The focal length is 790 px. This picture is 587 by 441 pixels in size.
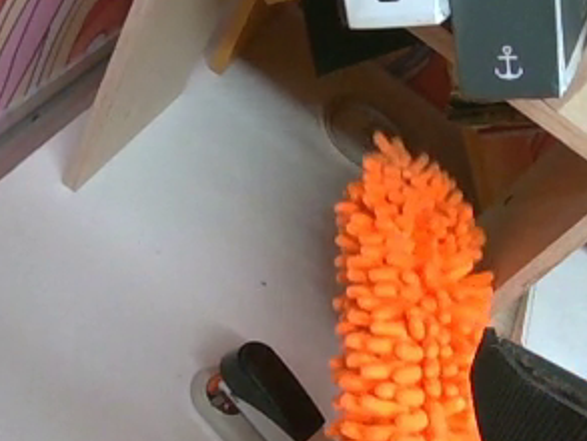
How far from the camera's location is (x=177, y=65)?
558 mm

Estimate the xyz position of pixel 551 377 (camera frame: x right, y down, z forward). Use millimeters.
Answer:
(38, 23, 118)

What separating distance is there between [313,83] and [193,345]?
316 mm

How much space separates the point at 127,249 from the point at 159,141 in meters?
0.109

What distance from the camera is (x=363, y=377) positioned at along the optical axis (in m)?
0.360

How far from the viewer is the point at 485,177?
0.635m

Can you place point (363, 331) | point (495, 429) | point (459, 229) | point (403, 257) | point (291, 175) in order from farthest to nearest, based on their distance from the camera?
1. point (291, 175)
2. point (459, 229)
3. point (403, 257)
4. point (363, 331)
5. point (495, 429)

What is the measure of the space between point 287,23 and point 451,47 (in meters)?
0.426

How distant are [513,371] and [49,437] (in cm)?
35.4

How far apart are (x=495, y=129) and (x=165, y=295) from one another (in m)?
0.271

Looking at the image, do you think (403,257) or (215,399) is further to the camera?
(215,399)

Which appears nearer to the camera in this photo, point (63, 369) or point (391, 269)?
point (391, 269)

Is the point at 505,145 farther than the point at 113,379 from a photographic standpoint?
Yes

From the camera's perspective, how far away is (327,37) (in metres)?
0.537

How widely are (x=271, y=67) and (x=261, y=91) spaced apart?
0.038 m

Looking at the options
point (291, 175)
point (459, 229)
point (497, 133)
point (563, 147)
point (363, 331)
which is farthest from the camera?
point (291, 175)

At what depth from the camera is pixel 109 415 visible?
0.445 m

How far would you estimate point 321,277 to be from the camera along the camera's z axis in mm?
588

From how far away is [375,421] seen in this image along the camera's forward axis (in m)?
0.345

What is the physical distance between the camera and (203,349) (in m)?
0.503

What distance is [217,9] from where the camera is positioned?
0.548 meters

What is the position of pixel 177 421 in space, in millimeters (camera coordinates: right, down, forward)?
(-70, 121, 464)

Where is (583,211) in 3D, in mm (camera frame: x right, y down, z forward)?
(141, -4, 394)
